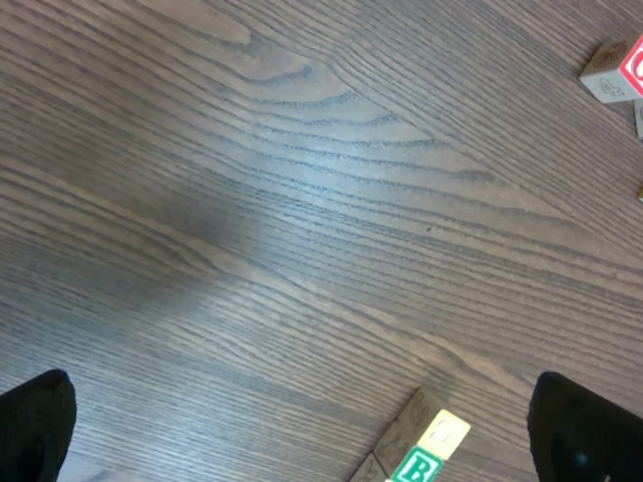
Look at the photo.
Estimate how far from the lens pixel (209, 367) is. Tell me briefly.
Estimated at 275 mm.
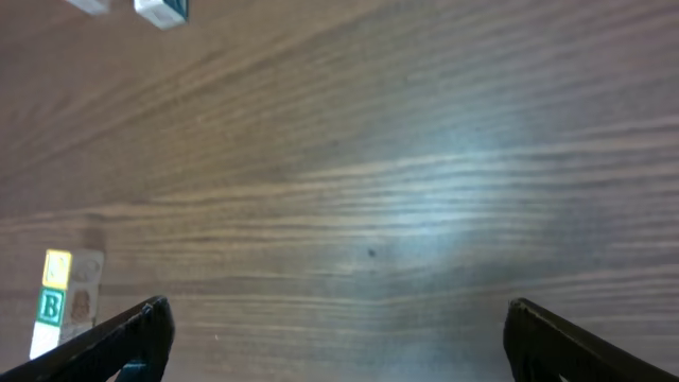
Estimate how far from the lens pixel (261, 278) is. Tell me briefly.
Estimated at 257 mm.
